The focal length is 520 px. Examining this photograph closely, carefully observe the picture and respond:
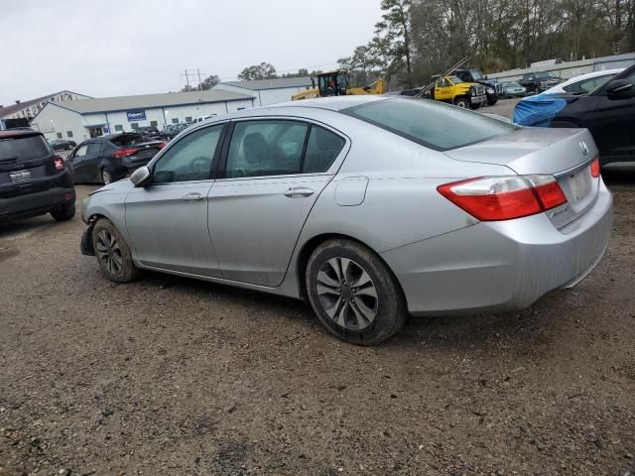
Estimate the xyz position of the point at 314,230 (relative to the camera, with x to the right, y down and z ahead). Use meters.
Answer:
(-0.02, -0.05, 3.17)

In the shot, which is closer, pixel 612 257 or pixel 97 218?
pixel 612 257

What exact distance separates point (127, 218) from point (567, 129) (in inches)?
143

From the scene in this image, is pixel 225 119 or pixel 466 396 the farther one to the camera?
pixel 225 119

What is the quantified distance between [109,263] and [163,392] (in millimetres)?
2484

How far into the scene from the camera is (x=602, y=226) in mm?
3043

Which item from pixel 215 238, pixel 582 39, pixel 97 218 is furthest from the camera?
pixel 582 39

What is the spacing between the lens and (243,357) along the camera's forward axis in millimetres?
3375

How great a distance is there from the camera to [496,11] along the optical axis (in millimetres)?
61844

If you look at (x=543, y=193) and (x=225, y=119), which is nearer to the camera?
(x=543, y=193)

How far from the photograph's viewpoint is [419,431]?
2.45m

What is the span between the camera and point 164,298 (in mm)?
4621

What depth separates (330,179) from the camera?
3139 mm

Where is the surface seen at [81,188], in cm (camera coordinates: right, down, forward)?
(-658, -137, 1445)

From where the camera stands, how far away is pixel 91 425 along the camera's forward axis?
2.76m

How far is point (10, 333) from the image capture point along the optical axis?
4.21 m

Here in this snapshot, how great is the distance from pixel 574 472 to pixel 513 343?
1.10 meters

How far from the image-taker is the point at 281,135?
3.55m

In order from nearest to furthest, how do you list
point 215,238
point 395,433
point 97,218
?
1. point 395,433
2. point 215,238
3. point 97,218

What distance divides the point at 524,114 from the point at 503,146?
519 cm

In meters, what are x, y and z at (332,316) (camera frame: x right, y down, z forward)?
(0.10, 0.51, 3.32)

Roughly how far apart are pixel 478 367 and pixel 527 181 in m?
1.08

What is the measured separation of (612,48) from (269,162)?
63.7m
